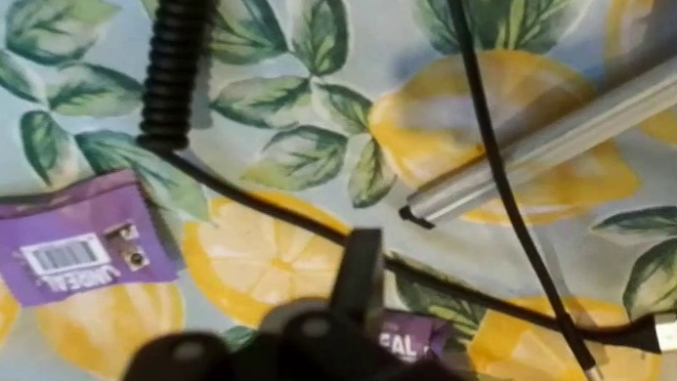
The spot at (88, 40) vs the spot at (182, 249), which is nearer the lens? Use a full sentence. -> The nearer to the camera, of the spot at (88, 40) and the spot at (182, 249), is the spot at (88, 40).
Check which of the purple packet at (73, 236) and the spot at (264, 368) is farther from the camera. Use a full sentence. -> Comparing how far the purple packet at (73, 236) and the spot at (264, 368) are from the camera, the farther is the purple packet at (73, 236).
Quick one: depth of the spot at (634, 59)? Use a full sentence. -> Along the camera's viewing axis, the spot at (634, 59) is 20.4 cm out.
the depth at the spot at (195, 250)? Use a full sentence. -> The picture puts the spot at (195, 250) at a depth of 29.0 cm.
